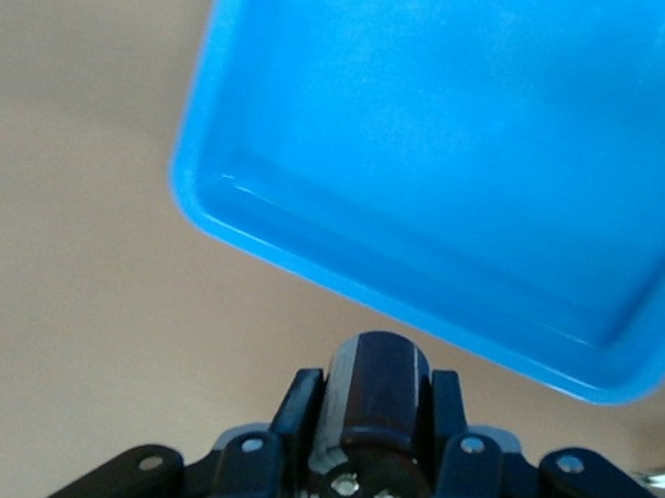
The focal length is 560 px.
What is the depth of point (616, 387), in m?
0.358
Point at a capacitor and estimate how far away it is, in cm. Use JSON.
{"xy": [366, 492], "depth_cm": 11.8}
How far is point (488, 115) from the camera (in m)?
0.330
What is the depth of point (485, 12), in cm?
30.8
